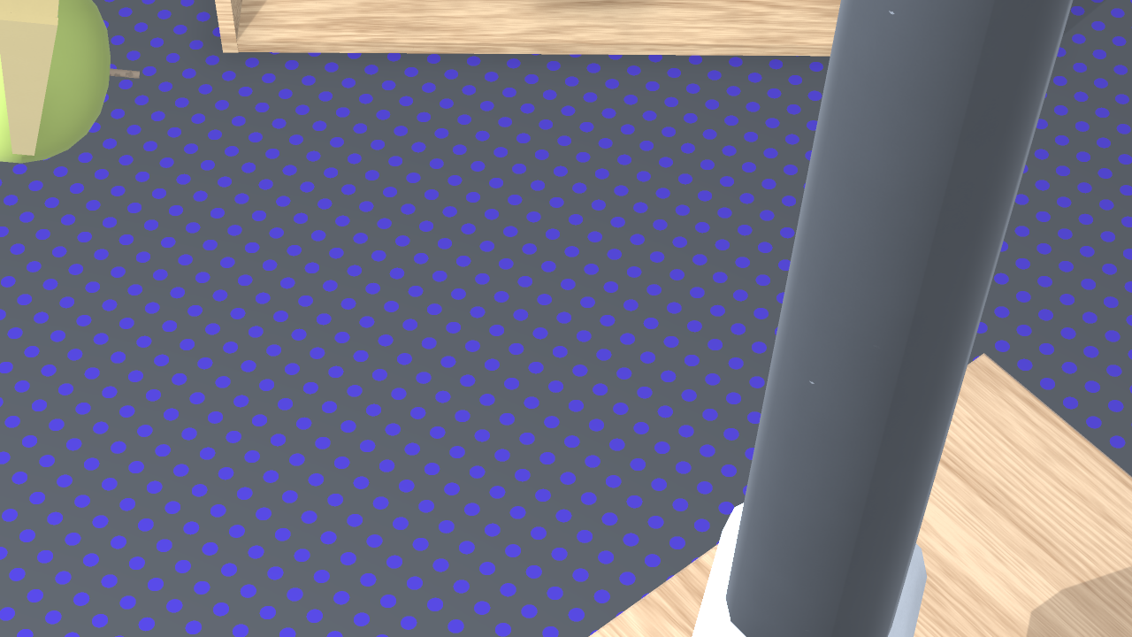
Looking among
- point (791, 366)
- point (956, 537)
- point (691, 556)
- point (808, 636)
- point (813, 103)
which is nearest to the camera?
point (791, 366)

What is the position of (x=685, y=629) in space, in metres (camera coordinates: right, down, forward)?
(0.054, 0.139, 1.206)

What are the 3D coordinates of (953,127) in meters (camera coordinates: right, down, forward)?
(0.112, -0.055, 0.778)

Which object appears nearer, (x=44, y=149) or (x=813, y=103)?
(x=44, y=149)

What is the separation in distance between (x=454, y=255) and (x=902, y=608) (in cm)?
112.3

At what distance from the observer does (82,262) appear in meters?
2.143

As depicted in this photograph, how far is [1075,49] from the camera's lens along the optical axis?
2281 millimetres

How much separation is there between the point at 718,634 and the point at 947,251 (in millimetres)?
262

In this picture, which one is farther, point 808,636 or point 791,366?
point 808,636

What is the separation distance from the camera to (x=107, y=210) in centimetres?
217.8

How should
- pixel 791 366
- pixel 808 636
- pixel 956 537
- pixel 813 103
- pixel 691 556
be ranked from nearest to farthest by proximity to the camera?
pixel 791 366 < pixel 808 636 < pixel 956 537 < pixel 691 556 < pixel 813 103

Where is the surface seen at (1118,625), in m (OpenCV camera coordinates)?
(0.247, 0.138, 1.205)

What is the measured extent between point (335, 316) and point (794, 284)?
1.253 meters

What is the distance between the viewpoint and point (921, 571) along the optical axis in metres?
1.079

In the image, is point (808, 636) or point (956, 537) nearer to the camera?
point (808, 636)

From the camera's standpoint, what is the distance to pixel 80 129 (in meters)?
0.912

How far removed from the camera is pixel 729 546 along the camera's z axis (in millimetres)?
1072

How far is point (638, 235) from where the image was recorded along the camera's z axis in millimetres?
2154

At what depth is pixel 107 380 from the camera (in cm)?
206.8

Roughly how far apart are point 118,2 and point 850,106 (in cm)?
161.8

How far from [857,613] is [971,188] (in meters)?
0.240

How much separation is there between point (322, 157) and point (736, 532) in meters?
1.189

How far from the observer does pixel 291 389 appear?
2060 millimetres
